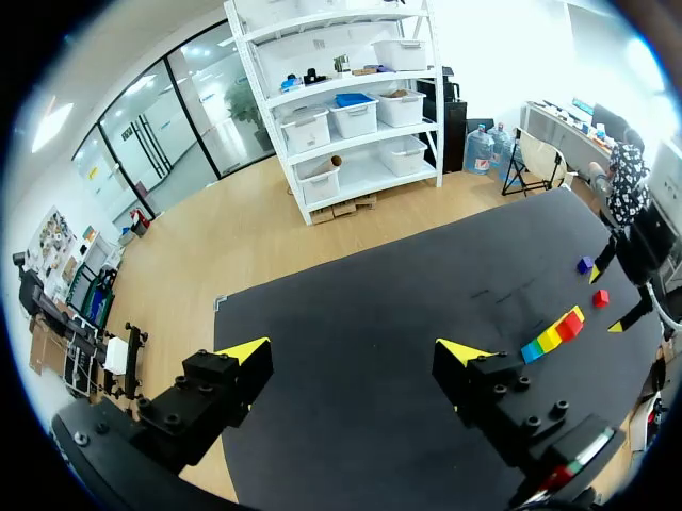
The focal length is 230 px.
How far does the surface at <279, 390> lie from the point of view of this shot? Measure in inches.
It's 12.6 in away.
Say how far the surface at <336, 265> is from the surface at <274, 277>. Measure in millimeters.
Best guess: 1058 mm.
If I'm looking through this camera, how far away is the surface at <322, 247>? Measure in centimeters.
The surface at <322, 247> sits about 149.7 cm away.
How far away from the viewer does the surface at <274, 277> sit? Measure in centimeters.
Looks like 140.7 cm.
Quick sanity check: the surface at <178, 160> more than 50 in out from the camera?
Yes.
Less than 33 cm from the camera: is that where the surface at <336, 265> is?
No.
